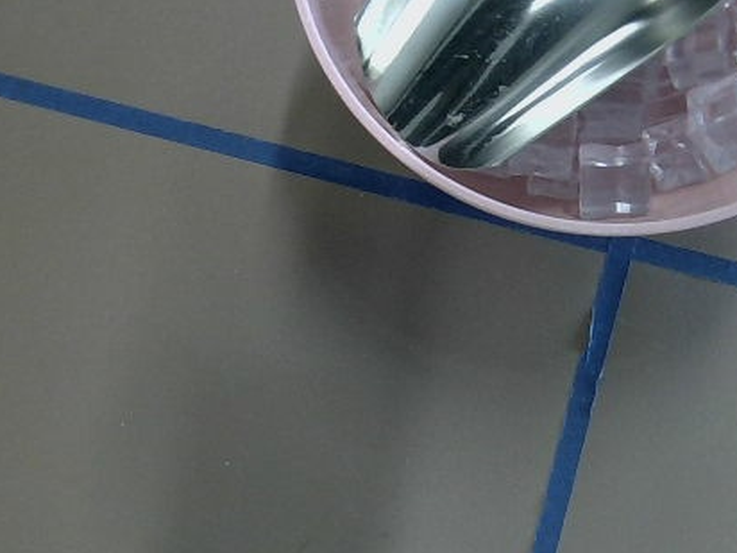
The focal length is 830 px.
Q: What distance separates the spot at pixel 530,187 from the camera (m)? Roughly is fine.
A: 0.29 metres.
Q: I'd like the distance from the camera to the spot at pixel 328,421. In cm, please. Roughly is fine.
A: 34 centimetres.
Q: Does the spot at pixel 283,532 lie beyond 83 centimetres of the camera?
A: Nope.
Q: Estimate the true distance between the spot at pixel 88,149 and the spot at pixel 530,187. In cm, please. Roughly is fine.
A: 19 centimetres.
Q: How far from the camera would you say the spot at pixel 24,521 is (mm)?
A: 344 millimetres.
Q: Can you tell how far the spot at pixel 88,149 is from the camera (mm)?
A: 356 millimetres.
